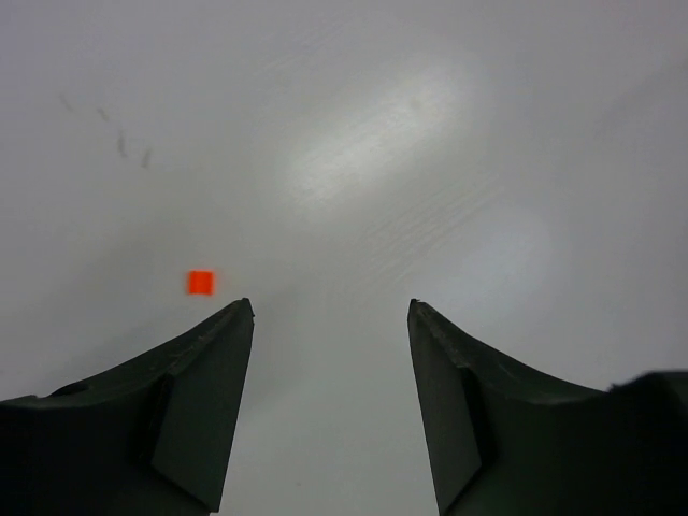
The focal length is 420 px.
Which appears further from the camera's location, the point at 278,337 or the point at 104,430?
the point at 278,337

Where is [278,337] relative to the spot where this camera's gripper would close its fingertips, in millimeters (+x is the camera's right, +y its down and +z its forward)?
(-43, 38, 156)

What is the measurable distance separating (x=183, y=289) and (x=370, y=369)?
0.489 ft

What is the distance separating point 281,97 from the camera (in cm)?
29.0

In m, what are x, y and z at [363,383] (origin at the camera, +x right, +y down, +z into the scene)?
(0.012, 0.096, 0.323)

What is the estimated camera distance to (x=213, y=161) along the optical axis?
0.934 feet

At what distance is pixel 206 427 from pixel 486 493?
6.6 centimetres

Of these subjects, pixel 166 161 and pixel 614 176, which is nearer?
pixel 166 161

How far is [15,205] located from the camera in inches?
10.30

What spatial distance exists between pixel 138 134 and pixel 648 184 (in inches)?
16.16

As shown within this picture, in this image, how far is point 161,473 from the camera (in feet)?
0.258

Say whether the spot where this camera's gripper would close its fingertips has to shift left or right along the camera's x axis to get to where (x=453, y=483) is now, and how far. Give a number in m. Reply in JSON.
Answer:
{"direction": "right", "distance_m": 0.029}

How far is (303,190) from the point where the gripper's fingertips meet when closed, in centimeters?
16.6

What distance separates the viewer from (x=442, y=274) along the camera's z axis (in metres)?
0.329

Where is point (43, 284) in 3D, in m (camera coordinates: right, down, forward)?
(-0.197, 0.017, 0.269)

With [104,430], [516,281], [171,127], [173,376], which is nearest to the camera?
[104,430]

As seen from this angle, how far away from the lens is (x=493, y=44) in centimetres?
32.0

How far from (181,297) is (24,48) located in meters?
0.179

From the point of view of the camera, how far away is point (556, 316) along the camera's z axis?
35.6 cm

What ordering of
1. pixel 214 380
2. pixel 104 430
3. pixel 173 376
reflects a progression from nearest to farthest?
pixel 104 430
pixel 173 376
pixel 214 380

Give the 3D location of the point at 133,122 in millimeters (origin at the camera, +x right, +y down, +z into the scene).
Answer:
(-139, -89, 272)

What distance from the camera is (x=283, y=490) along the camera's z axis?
317mm

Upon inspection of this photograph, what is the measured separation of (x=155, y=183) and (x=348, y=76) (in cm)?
15.2

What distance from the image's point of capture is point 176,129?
0.278m

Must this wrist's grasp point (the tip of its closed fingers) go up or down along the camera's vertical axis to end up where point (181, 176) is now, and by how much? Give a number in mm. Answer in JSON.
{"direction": "up", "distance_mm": 73}

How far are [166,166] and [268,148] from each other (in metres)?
0.068

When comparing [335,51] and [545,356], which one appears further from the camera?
[545,356]
